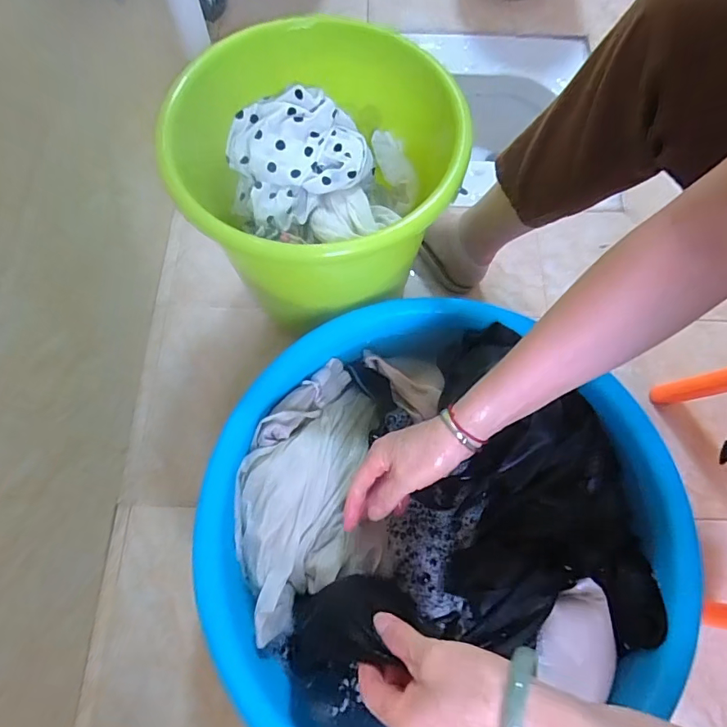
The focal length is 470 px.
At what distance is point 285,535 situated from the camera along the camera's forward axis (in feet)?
1.541

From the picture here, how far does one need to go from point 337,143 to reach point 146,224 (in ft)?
1.062

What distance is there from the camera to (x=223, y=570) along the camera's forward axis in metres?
0.484

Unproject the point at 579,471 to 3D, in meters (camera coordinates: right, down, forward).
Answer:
(0.221, 0.111, 0.484)

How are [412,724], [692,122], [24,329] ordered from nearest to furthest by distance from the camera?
[412,724], [692,122], [24,329]

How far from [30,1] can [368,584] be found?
25.45 inches

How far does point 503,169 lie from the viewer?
55.1cm

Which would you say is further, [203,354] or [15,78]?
[203,354]

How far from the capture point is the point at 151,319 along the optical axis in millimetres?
743

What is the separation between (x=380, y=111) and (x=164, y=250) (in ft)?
1.319

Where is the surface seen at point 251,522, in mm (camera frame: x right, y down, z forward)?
(-113, 160, 475)

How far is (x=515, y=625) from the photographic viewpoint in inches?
17.94

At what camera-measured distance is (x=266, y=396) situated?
1.768 ft

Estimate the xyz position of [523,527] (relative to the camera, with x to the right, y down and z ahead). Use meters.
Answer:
(0.157, 0.161, 0.462)

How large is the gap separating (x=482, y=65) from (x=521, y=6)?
23.6cm

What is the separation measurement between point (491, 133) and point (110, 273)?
880 mm

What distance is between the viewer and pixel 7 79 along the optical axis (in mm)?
464

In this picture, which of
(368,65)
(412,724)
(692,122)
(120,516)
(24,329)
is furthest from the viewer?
(120,516)

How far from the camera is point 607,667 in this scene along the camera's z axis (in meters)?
0.446

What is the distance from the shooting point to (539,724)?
0.881 feet

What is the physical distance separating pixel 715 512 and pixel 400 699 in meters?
0.572

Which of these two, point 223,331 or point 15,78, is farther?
point 223,331

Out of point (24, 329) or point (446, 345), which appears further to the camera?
point (446, 345)
